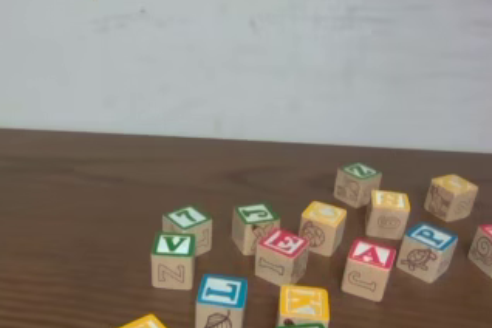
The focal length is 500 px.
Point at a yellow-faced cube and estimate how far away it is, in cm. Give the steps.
Pixel: (454, 192)
Edges: (428, 187), (471, 208)
Span in pixels = sqrt((471 - 428)**2 + (208 - 187)**2) = 48 px
Real span ~ 4.1 cm
Depth = focal length * real span / span in pixels = 500 * 4.1 / 48 = 42.7 cm
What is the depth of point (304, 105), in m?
0.585
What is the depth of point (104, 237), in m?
0.434
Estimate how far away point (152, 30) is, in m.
0.566
